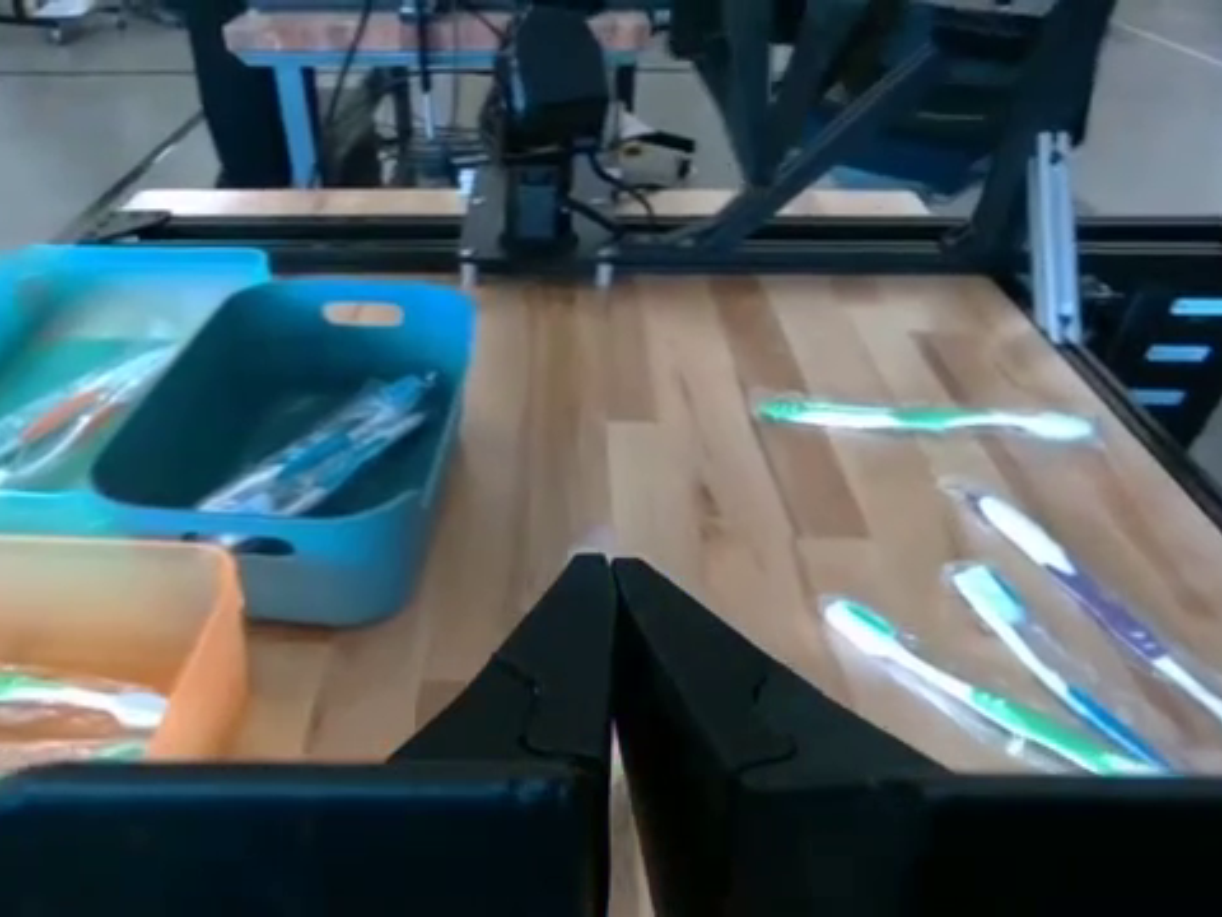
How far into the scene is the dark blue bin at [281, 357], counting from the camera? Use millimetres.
501 mm
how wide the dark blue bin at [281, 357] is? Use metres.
0.157 m
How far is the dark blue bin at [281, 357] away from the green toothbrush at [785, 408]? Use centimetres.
31.2 cm
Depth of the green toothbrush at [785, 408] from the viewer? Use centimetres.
51.3 cm
